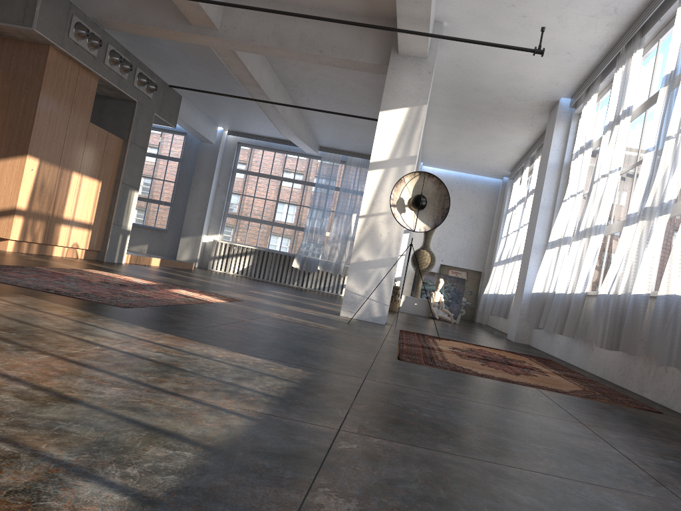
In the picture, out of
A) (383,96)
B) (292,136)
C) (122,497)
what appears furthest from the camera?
(292,136)

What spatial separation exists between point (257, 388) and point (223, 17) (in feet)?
23.2

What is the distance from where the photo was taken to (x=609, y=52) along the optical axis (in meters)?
7.52

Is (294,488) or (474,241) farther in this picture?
(474,241)

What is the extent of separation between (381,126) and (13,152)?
15.5 ft

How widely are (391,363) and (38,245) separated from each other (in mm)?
6504

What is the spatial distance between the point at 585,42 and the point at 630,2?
1.09 metres

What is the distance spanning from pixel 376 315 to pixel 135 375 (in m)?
5.51

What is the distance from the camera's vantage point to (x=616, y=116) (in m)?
6.90

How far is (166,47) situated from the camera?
10.6 meters

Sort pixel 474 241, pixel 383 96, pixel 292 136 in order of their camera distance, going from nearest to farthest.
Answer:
pixel 383 96
pixel 292 136
pixel 474 241

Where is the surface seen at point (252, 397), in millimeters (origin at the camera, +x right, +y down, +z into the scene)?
(-405, 463, 2111)

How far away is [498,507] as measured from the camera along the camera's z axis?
1.45 m

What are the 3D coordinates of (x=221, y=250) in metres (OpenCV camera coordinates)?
(-4.04, -0.50, 16.49)

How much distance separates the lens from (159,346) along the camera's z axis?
2788 mm

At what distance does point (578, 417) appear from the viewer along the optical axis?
10.1ft

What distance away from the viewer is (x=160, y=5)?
807 cm

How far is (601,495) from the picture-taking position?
173 cm

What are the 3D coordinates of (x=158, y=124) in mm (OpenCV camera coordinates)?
(-3980, -2771, 11317)

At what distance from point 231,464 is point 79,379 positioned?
0.80m

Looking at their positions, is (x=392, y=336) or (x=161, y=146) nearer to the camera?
(x=392, y=336)

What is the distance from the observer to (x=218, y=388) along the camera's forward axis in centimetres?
215

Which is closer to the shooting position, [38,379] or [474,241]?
[38,379]
